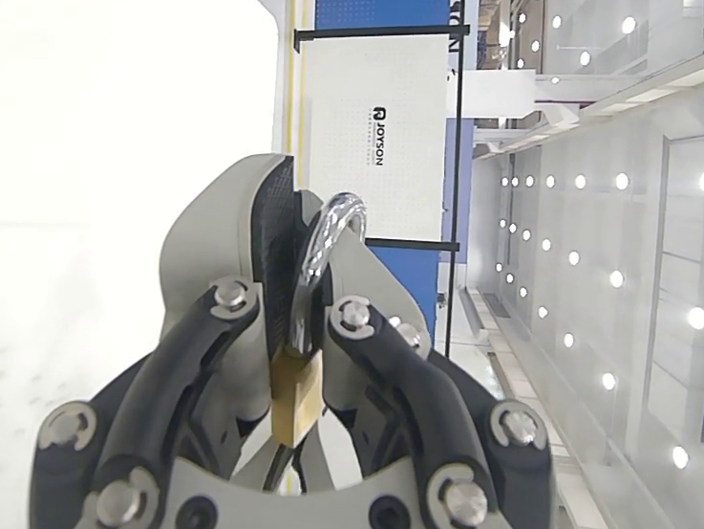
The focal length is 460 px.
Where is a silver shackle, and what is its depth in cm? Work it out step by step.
Position in the image: (345, 210)
Endpoints: (291, 350), (354, 194)
Size in the image = √((354 - 291)² + (350 - 194)²) = 168 px
Real size ≈ 4.3 cm
Depth = focal length × real size / size in the image = 460 × 4.3 / 168 = 11.8 cm
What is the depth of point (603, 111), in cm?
453.5
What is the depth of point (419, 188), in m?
3.021
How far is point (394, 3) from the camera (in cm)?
299.1
